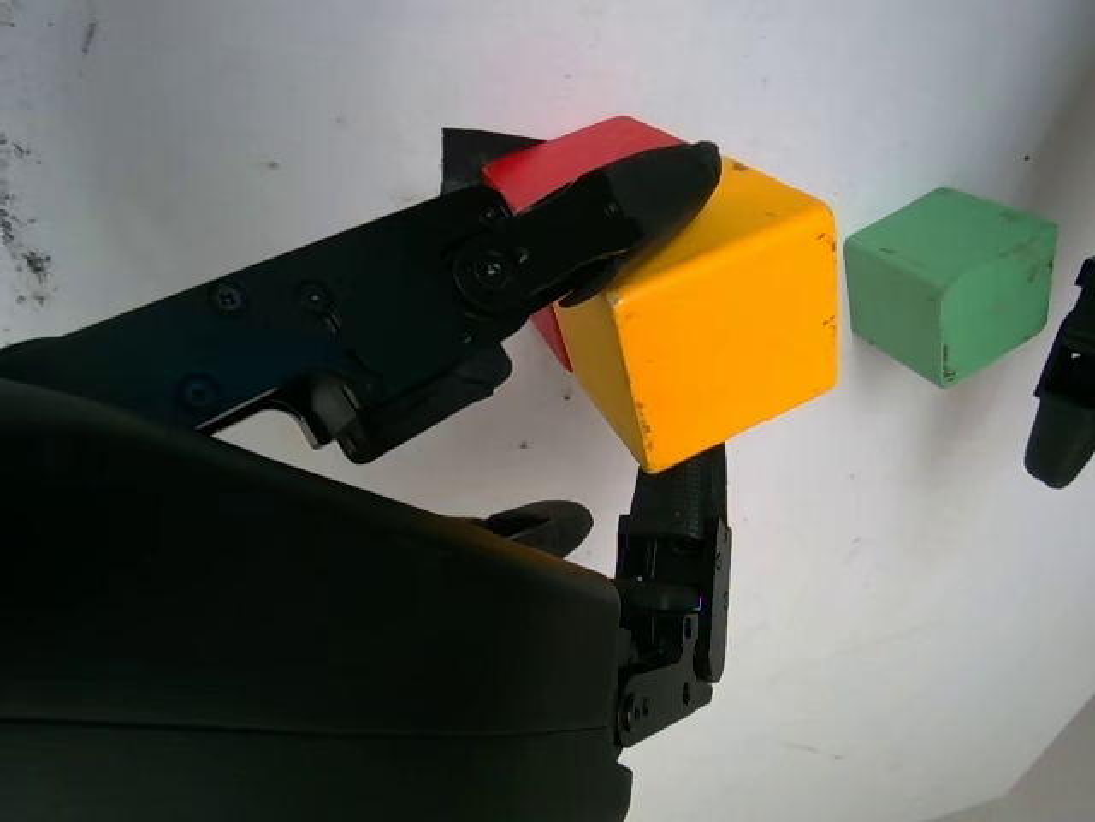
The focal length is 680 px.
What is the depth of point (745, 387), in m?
0.143
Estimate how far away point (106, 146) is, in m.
0.162
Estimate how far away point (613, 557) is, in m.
0.308
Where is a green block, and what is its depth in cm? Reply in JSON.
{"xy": [948, 274], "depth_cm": 22.6}
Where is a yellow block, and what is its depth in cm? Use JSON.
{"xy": [712, 338], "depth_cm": 13.3}
